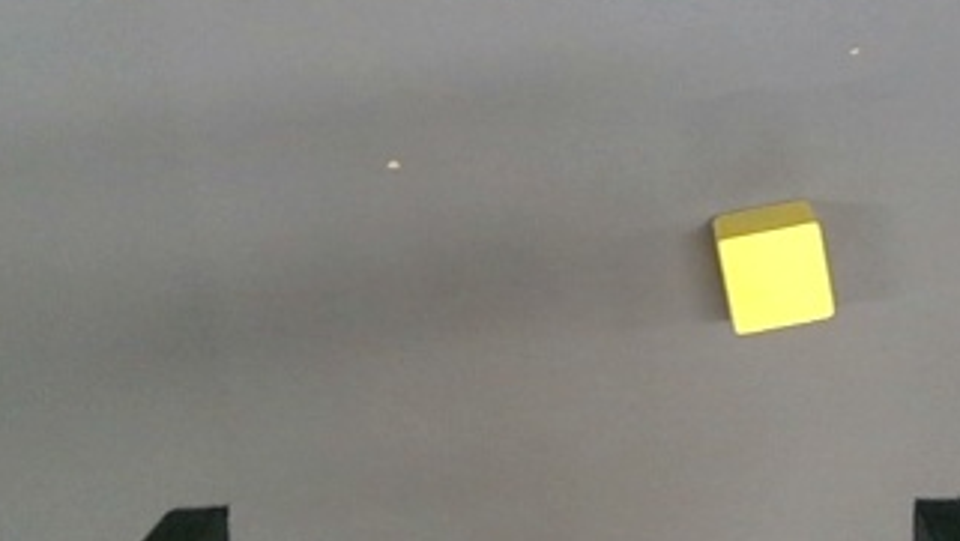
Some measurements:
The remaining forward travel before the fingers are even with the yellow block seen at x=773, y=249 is 39.5 centimeters.
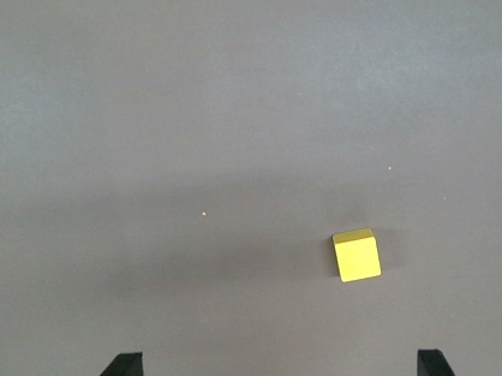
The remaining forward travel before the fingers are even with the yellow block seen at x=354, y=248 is 39.5 centimeters.
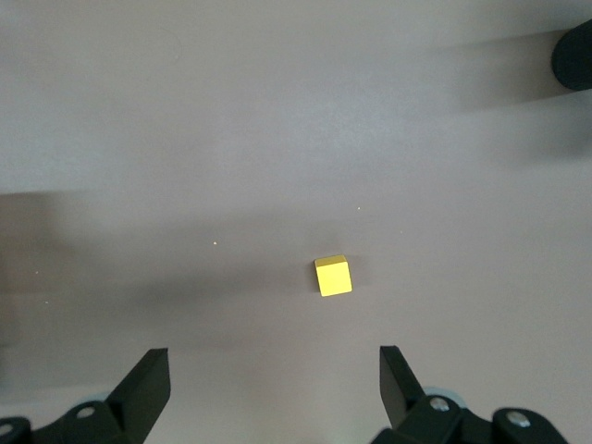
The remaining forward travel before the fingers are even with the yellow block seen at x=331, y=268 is 39.1 centimeters.
